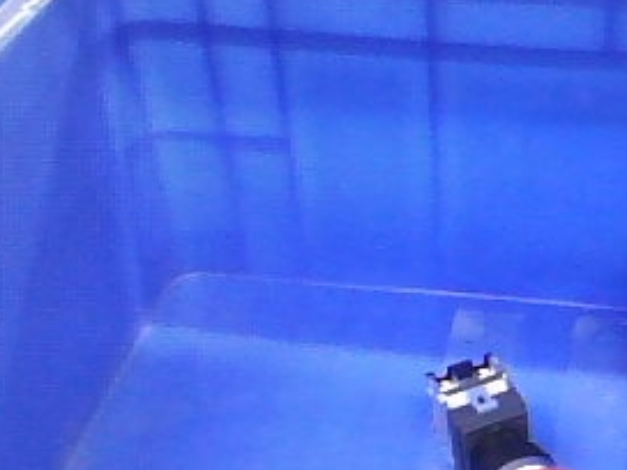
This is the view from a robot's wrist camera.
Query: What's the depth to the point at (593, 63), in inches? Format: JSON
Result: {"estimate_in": 15.9}
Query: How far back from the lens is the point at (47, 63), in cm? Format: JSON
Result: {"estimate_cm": 40.8}
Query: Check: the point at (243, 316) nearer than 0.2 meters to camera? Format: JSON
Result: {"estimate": false}
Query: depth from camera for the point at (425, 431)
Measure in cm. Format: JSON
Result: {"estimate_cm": 42.4}
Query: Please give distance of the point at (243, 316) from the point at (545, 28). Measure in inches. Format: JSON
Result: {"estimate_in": 7.0}
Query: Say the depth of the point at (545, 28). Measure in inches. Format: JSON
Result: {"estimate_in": 15.8}
